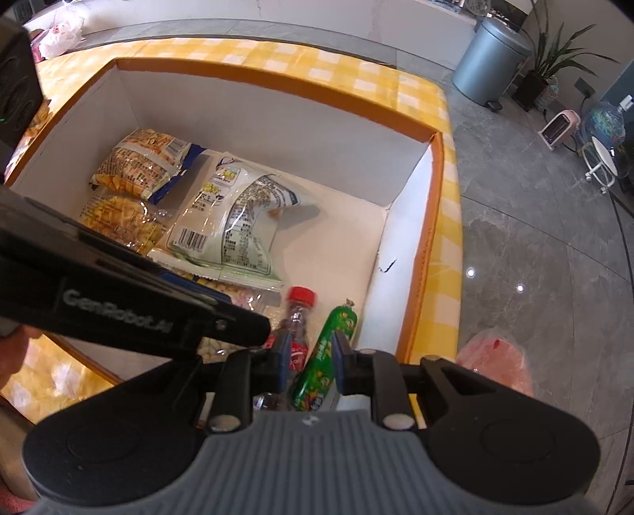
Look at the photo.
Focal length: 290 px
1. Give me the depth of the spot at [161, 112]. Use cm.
23 centimetres
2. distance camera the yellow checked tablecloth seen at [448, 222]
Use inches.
11 inches
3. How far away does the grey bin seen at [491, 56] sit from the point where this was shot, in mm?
810 millimetres
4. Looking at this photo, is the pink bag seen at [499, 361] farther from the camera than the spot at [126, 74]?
yes
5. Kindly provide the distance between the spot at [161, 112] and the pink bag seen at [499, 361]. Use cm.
59 centimetres
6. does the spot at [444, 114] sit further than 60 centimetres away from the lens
no
